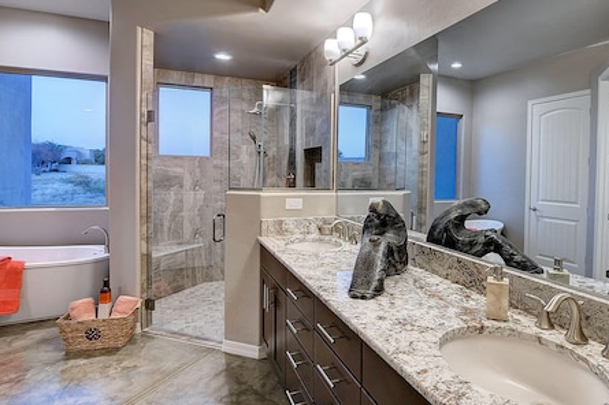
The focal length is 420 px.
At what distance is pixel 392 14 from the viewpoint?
240 centimetres

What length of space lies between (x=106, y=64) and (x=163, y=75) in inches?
21.6

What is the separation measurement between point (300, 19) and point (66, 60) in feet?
8.36

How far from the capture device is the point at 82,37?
441cm

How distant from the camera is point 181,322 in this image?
3.67 m

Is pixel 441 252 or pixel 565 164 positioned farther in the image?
pixel 441 252

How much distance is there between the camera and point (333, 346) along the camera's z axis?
1374 millimetres

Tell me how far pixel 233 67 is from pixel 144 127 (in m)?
1.51

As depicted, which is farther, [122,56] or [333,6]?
[122,56]

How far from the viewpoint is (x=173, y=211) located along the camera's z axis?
4.75 m

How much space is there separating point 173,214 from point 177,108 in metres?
1.18

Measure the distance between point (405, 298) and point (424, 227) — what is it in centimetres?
59

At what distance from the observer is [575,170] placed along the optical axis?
1117 mm

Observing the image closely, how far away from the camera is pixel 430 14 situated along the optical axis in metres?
1.99

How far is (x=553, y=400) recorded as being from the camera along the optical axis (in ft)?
3.04

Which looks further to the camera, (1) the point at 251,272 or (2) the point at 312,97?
(2) the point at 312,97

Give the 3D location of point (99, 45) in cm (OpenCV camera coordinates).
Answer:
(-198, -152, 446)

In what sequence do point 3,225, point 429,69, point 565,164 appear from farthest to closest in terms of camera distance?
point 3,225, point 429,69, point 565,164

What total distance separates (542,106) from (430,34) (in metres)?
0.91

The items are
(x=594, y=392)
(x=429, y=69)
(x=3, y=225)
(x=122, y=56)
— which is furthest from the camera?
(x=3, y=225)

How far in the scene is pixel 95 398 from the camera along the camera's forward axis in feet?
7.94

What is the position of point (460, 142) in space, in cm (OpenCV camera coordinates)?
(60, -23, 155)

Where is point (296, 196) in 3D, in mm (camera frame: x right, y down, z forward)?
(-47, -39, 3024)
